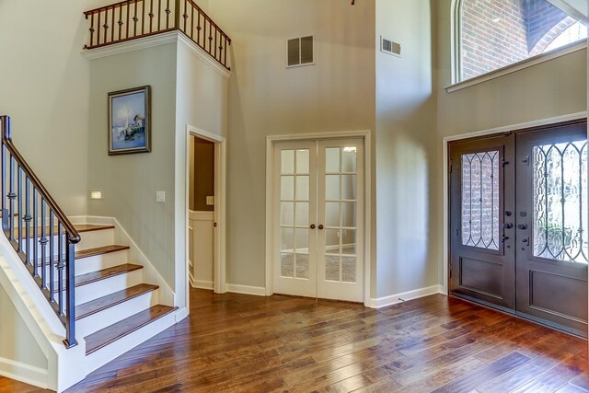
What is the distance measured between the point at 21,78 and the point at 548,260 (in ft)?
18.6

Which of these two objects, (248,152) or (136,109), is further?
(248,152)

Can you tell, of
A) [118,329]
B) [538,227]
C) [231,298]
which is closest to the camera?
[118,329]

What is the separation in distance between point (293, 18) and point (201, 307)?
367 cm

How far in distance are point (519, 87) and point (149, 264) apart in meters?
4.31

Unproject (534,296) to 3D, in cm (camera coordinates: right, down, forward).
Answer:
(245, 103, 308)

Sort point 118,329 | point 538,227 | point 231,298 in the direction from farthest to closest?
1. point 231,298
2. point 538,227
3. point 118,329

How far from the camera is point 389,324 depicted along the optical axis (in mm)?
3027

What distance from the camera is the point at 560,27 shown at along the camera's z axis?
10.7ft

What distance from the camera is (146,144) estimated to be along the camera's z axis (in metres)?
3.17

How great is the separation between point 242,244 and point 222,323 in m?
1.12

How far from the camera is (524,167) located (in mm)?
3143

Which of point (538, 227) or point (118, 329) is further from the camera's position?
point (538, 227)

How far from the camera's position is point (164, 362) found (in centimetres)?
230

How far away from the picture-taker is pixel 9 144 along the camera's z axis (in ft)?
7.07

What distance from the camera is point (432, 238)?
3.93 m

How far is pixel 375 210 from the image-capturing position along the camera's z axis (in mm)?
3527

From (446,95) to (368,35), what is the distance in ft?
4.20

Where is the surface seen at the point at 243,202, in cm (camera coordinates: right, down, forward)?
(-66, 7, 391)

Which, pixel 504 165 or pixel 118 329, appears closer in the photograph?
pixel 118 329

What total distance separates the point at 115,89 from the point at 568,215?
4.84 m

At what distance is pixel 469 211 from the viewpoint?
12.0ft

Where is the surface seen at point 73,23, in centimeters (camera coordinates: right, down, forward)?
(-257, -201, 350)
